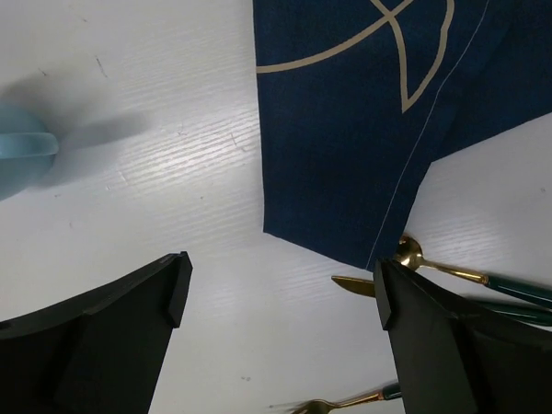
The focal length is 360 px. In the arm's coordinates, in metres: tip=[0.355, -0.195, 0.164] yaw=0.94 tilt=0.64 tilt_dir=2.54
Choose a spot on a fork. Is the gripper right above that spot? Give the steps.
Fork: at (316, 409)
Going straight down, the gripper lands at: (292, 201)
Error right in the picture ≈ 0.024 m
Error up in the picture ≈ -0.209 m
Picture right, in the arm's axes = (cos(yaw), sin(yaw)) = (cos(0.94), sin(0.94)) = (0.590, 0.808)
Picture up, in the arm's axes = (-sin(yaw), cos(yaw)) = (-0.808, 0.590)
Move = error right × picture right + error up × picture up = 0.024 × (0.590, 0.808) + (-0.209) × (-0.808, 0.590) = (0.183, -0.104) m
Target = tip + move = (0.355, -0.195) + (0.183, -0.104) = (0.538, -0.299) m
Distance to move = √(0.183² + (-0.104)²) = 0.210 m
Lined up (within 0.02 m)? 0.210 ≥ 0.02, so no
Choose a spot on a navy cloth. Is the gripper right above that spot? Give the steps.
Navy cloth: at (350, 144)
Going straight down, the gripper lands at: (292, 201)
Error right in the picture ≈ 0.046 m
Error up in the picture ≈ 0.044 m
Picture right, in the arm's axes = (cos(yaw), sin(yaw)) = (cos(0.94), sin(0.94)) = (0.590, 0.808)
Picture up, in the arm's axes = (-sin(yaw), cos(yaw)) = (-0.808, 0.590)
Move = error right × picture right + error up × picture up = 0.046 × (0.590, 0.808) + 0.044 × (-0.808, 0.590) = (-0.008, 0.063) m
Target = tip + move = (0.355, -0.195) + (-0.008, 0.063) = (0.347, -0.132) m
Distance to move = √((-0.008)² + 0.063²) = 0.064 m
Lined up (within 0.02 m)? 0.064 ≥ 0.02, so no
